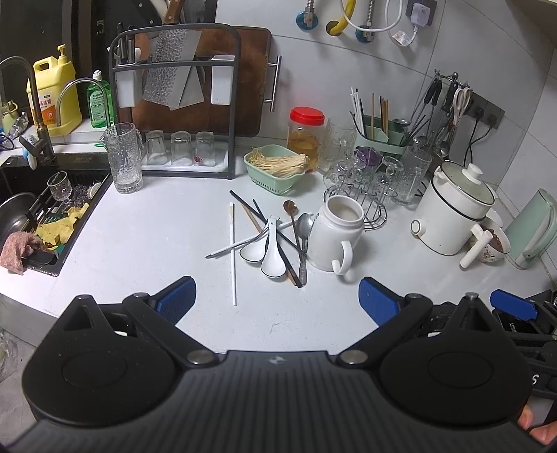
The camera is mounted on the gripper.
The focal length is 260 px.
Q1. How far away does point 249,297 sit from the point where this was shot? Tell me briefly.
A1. 42.2 cm from the camera.

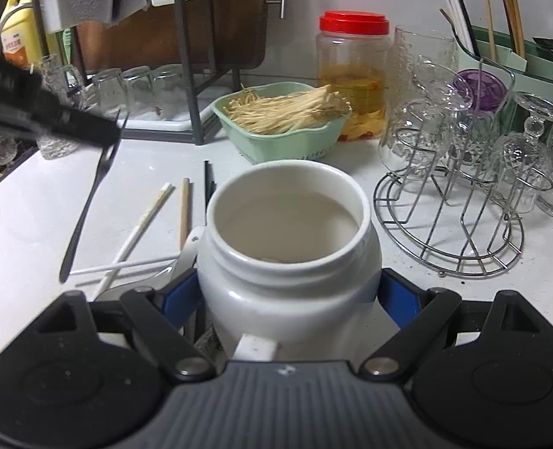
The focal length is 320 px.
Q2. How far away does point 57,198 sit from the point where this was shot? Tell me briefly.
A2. 34.7 cm from the camera.

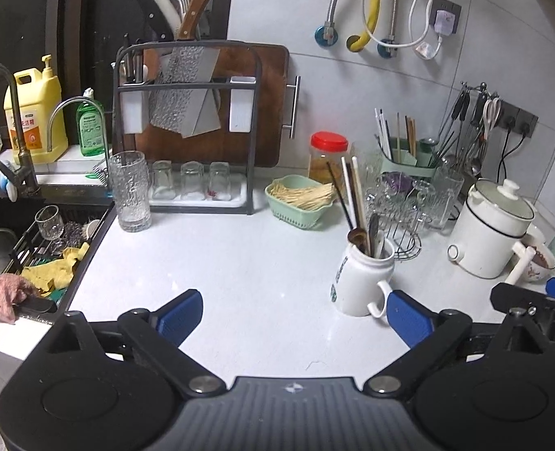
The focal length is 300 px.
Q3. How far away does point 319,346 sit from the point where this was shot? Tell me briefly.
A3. 43.8 cm from the camera.

